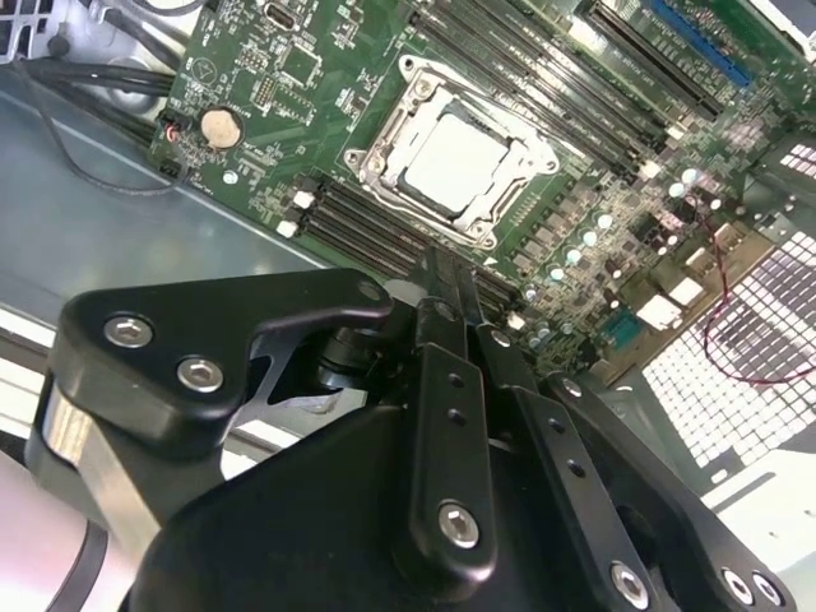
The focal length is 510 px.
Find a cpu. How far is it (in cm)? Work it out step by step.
Position in the image: (458, 165)
Opposite edges: (432, 201), (476, 129)
Span in the image = √((476 - 432)² + (201 - 129)²) = 84 px
True span ≈ 4.5 cm
Distance = focal length · true span / span in the image = 510 · 4.5 / 84 = 27.3 cm
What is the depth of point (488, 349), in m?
0.119
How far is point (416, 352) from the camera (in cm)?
10.1
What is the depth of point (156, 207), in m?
0.257
